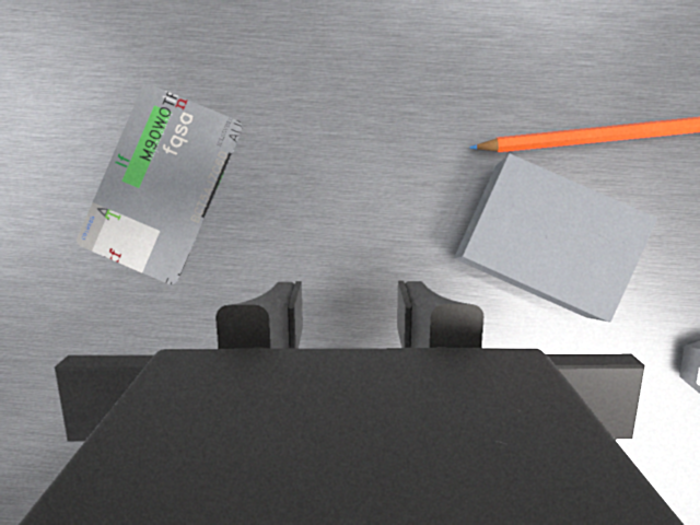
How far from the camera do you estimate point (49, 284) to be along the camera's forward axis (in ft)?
0.839

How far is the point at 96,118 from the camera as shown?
0.845 ft

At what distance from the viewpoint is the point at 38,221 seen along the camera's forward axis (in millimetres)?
257

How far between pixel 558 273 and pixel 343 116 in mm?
122

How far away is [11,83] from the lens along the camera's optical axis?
260 millimetres

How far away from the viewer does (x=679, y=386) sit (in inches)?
9.57

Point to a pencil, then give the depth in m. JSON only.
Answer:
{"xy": [592, 135], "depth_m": 0.241}

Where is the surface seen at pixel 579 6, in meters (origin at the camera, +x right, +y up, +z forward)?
(0.110, 0.123, 0.250)

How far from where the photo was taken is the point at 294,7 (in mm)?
256

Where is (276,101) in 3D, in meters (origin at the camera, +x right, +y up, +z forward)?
(-0.036, 0.078, 0.254)

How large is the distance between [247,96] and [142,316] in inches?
4.66

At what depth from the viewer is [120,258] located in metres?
0.254

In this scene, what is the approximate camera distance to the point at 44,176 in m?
0.258

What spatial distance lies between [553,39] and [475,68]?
0.130 feet

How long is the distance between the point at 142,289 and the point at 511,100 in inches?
7.86

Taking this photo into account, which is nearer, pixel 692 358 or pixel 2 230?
pixel 692 358

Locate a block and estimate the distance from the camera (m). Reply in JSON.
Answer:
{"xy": [556, 238], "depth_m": 0.223}

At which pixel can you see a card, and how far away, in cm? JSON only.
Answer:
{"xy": [160, 184], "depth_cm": 25.4}
